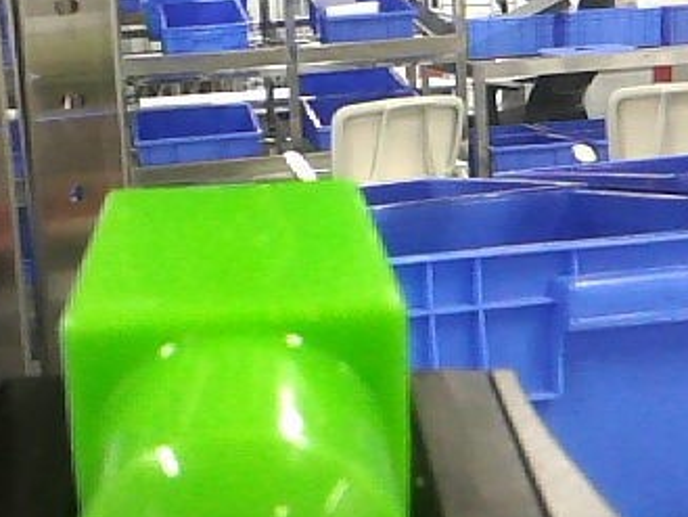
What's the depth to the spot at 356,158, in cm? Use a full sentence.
The depth of the spot at 356,158 is 285 centimeters.

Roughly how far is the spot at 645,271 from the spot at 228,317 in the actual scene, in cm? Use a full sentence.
The distance of the spot at 645,271 from the spot at 228,317 is about 52 centimeters.

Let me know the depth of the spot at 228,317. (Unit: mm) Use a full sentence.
The spot at 228,317 is at a depth of 85 millimeters.

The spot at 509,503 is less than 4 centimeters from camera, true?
No.

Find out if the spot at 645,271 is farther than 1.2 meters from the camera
No.

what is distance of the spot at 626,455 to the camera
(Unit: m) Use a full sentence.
The camera sees the spot at 626,455 at a depth of 0.59 meters.

